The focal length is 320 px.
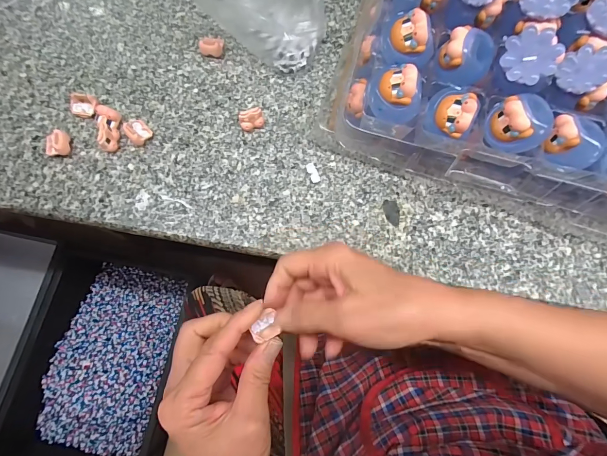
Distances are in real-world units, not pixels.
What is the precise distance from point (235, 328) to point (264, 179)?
5.81 inches

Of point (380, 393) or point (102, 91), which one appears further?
point (380, 393)

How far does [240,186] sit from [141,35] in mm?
212

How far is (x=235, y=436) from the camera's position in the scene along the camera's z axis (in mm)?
201

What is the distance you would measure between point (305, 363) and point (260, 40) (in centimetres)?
40.5

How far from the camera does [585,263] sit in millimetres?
301

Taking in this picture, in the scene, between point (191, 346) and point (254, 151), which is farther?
point (254, 151)

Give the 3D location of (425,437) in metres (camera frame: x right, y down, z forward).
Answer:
(0.109, 0.187, 0.287)

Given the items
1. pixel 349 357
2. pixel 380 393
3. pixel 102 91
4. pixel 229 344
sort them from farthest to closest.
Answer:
pixel 349 357, pixel 380 393, pixel 102 91, pixel 229 344

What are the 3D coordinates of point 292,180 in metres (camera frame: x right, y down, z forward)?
(-0.011, -0.046, 0.313)

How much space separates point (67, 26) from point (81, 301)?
0.833m

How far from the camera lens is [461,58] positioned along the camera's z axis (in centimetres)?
24.0

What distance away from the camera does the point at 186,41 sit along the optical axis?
35.0 cm

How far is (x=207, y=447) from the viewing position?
20.1 centimetres

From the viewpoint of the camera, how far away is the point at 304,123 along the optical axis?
32.9 cm

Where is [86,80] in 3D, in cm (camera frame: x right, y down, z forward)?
(-22.7, -15.3, 33.4)

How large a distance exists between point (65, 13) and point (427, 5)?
381mm

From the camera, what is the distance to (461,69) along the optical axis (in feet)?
0.804

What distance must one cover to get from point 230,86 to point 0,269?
47.95 inches

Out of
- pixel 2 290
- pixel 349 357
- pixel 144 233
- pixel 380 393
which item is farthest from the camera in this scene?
pixel 2 290

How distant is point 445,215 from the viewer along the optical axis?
308 mm

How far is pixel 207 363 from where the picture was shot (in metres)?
0.209

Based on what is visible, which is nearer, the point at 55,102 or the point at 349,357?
the point at 55,102
